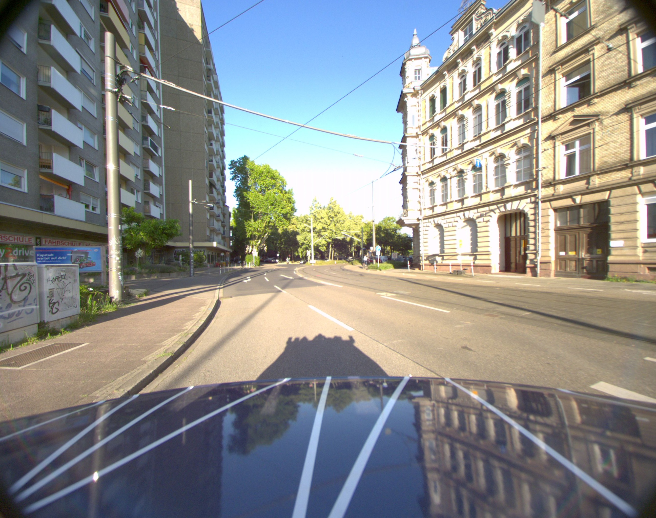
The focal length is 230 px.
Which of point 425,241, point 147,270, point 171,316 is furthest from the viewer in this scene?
point 425,241

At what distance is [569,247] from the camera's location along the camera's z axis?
12499 mm

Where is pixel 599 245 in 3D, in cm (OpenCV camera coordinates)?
(1347, -81, 1150)

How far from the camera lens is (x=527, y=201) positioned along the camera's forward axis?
45.6 feet

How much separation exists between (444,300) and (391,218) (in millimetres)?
75581

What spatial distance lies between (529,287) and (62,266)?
1935 cm

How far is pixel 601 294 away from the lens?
29.1 feet

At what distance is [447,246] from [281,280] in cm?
1380

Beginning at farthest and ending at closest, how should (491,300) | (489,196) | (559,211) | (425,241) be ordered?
(425,241) → (489,196) → (559,211) → (491,300)

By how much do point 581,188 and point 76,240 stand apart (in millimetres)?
32544

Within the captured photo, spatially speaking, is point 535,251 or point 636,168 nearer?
point 636,168

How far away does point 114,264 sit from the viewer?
23.1ft

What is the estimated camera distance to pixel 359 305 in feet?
25.4

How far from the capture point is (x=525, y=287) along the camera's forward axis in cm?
1101

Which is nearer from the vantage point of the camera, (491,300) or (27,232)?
(491,300)

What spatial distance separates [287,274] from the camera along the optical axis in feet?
75.0

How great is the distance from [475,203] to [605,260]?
25.0 ft

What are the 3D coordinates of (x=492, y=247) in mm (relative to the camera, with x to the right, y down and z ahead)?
(11278, -940, 15962)

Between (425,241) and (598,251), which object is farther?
(425,241)

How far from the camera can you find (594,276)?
11647 mm

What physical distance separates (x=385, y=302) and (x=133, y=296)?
394 inches

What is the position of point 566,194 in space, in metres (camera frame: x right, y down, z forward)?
(12.60, -3.55, 12.24)

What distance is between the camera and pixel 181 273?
1972 cm
